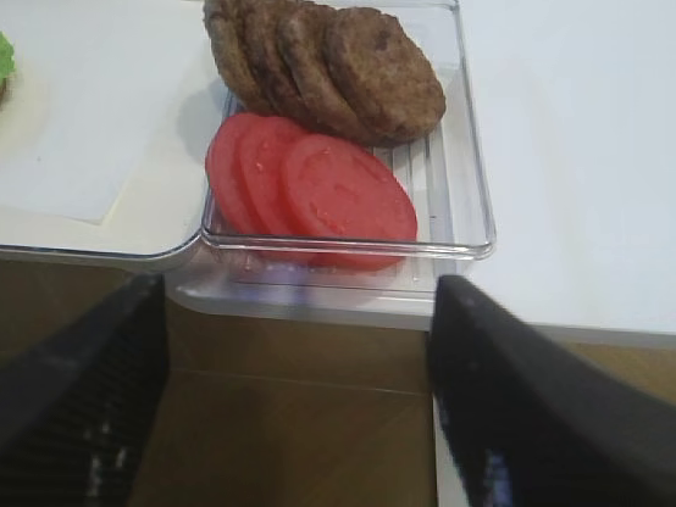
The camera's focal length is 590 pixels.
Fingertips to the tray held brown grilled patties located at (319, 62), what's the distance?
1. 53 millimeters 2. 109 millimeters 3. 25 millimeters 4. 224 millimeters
4.
